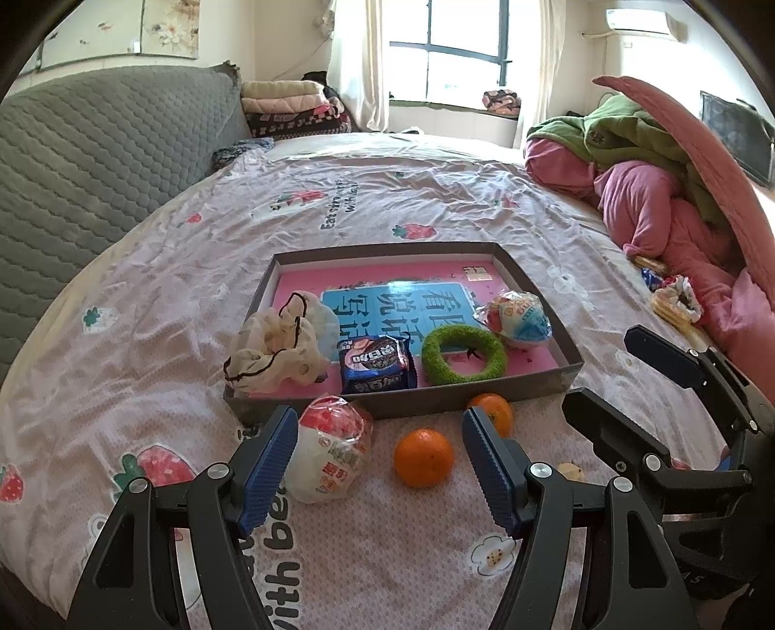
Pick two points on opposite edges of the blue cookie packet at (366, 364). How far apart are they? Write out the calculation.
True size ≈ 5.7 cm
Edge pixels: (340, 366), (413, 361)
Size in pixels = sqrt((413 - 340)^2 + (366 - 361)^2) = 73 px
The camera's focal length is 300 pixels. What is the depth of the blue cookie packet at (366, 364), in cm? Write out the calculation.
Distance = focal length * true size / size in pixels = 300 * 5.7 / 73 = 23.4 cm
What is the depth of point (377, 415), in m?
0.22
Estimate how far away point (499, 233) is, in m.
0.48
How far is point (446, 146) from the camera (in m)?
1.15
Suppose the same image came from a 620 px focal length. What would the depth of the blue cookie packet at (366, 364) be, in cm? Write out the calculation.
Distance = focal length * true size / size in pixels = 620 * 5.7 / 73 = 48.4 cm
